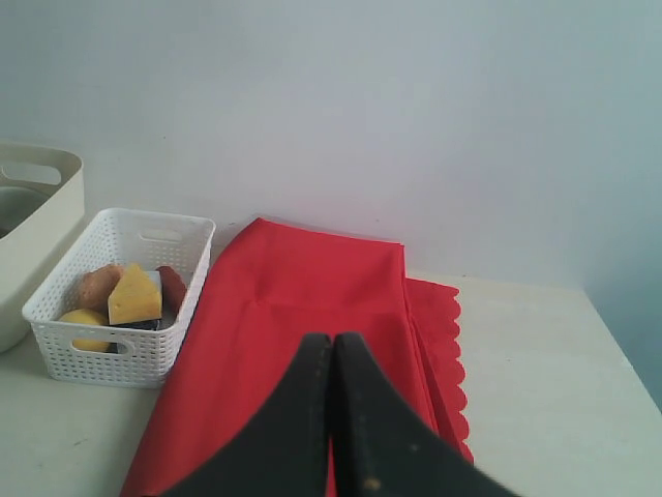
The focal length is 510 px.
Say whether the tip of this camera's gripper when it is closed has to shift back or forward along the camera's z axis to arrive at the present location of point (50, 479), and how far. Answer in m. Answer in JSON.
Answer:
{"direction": "forward", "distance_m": 0.323}

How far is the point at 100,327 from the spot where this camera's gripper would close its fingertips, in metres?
0.424

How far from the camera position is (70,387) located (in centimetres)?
52.6

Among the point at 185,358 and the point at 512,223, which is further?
the point at 512,223

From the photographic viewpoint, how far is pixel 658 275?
76.8cm

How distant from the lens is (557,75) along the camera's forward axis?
24.11 inches

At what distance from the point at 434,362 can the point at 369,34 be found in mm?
393

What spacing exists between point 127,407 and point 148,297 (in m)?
0.110

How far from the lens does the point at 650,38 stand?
58.6cm

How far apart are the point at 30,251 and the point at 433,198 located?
1.623 ft

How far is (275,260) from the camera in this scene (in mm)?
695

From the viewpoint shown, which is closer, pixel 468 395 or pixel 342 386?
pixel 342 386

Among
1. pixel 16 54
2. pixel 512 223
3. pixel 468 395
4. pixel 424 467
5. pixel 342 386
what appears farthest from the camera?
pixel 512 223

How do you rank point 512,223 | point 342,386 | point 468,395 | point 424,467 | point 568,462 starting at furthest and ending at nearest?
point 512,223 > point 468,395 > point 568,462 > point 342,386 > point 424,467

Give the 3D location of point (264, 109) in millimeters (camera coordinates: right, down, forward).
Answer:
(-83, -153, 652)

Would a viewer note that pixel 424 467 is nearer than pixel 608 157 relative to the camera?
Yes

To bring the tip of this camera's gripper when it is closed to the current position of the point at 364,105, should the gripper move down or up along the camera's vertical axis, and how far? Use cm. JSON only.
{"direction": "up", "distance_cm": 18.9}

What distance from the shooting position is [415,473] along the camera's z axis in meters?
0.065

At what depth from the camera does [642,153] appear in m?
0.661

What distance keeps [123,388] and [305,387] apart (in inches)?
20.04

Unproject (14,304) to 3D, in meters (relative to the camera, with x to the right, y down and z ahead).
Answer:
(-0.324, 0.078, 0.531)

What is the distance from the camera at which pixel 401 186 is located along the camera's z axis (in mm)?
705

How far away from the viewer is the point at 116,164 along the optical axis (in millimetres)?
708

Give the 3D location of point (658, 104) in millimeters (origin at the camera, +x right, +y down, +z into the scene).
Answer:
(400, -152, 625)

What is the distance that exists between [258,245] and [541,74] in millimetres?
418

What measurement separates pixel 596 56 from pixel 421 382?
1.397ft

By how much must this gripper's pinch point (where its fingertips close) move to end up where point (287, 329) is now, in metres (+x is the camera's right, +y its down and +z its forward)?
(-0.053, 0.090, 0.503)
